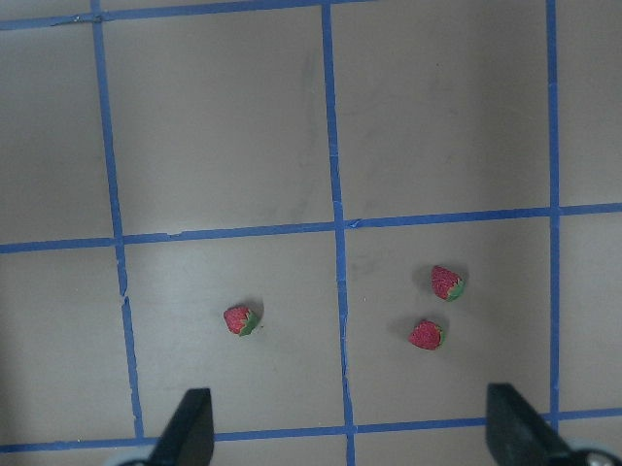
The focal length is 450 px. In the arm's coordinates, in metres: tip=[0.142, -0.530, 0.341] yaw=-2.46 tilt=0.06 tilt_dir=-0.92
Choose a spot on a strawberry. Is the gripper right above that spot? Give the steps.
Strawberry: at (448, 285)
Where the gripper would land: (326, 272)
Offset right in the image ≈ 0.127 m
Offset up in the image ≈ -0.013 m
Image right, in the arm's axes = (cos(yaw), sin(yaw)) = (cos(-2.46), sin(-2.46)) = (-0.777, -0.630)
Image up, in the arm's axes = (-sin(yaw), cos(yaw)) = (0.630, -0.777)
Move = offset right × image right + offset up × image up = 0.127 × (-0.777, -0.630) + (-0.013) × (0.630, -0.777) = (-0.107, -0.070) m
Target = tip + move = (0.142, -0.530) + (-0.107, -0.070) = (0.035, -0.600) m
Length of the move = √((-0.107)² + (-0.070)²) = 0.128 m
Lined up (within 0.02 m)? 0.128 ≥ 0.02, so no
